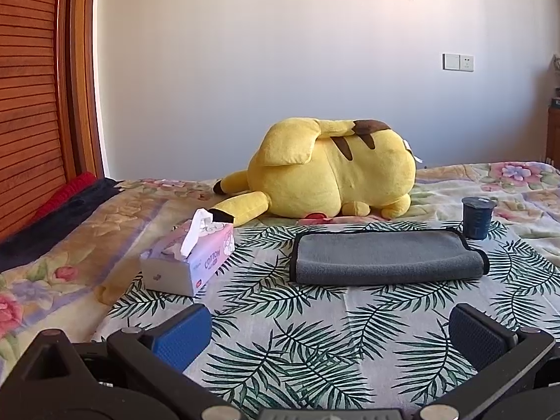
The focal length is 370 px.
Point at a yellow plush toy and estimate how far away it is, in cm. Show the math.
Pixel: (330, 167)
Edge pixels: (311, 119), (316, 212)
Size in the image = √((316 - 311)² + (212 - 119)²) = 93 px
Real size ≈ 20.8 cm
Distance = focal length · real size / size in the image = 370 · 20.8 / 93 = 82.8 cm
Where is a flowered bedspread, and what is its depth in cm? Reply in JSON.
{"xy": [69, 290], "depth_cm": 46.2}
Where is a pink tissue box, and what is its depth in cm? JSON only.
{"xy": [170, 275], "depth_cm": 46.2}
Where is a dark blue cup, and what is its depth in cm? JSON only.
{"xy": [479, 208], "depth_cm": 62.5}
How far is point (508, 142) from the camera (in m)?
1.810
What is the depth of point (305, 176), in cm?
77.1
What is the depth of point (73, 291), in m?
0.463
